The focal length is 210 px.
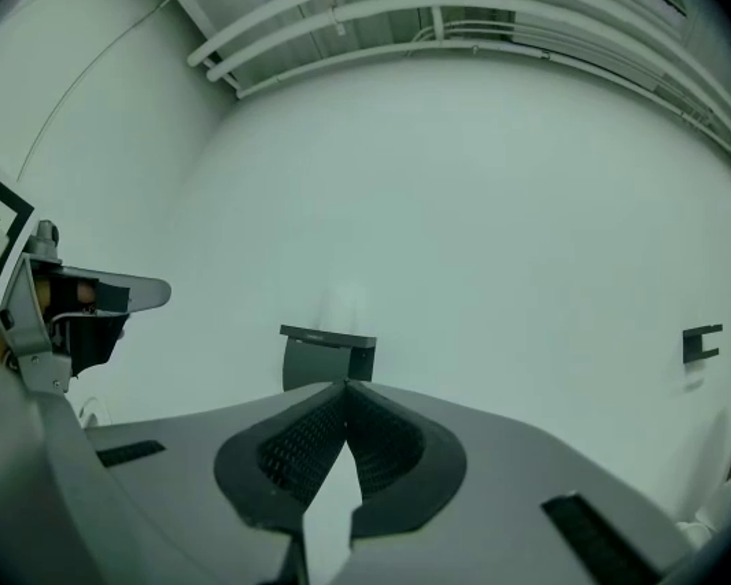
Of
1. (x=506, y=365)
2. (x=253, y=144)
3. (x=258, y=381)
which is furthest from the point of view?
(x=253, y=144)

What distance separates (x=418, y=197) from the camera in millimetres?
496

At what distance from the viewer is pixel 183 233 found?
0.71 m

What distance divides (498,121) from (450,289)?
633 mm

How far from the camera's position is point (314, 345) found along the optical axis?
1.192ft

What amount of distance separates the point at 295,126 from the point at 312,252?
2.184 feet

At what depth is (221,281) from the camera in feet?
1.88

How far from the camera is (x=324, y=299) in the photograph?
481mm

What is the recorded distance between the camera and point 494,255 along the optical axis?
0.42 metres

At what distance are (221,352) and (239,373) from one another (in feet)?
0.30

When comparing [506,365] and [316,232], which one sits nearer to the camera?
[506,365]

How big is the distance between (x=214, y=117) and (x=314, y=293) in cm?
157.2

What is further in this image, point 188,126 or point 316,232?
point 188,126

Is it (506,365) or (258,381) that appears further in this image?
(258,381)

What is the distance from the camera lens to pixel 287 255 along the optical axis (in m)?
0.54

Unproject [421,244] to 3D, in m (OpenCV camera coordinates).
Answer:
(0.130, -0.110, 0.464)

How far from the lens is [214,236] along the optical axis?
642 millimetres

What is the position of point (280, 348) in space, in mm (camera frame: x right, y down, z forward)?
(-205, 139, 472)

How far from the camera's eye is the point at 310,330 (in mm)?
372

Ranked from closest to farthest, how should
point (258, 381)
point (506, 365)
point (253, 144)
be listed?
point (506, 365)
point (258, 381)
point (253, 144)

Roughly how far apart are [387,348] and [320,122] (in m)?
0.88

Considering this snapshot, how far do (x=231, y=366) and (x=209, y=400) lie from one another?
14.8cm

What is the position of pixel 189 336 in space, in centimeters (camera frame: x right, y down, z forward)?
(-58.2, 15.4, 55.3)
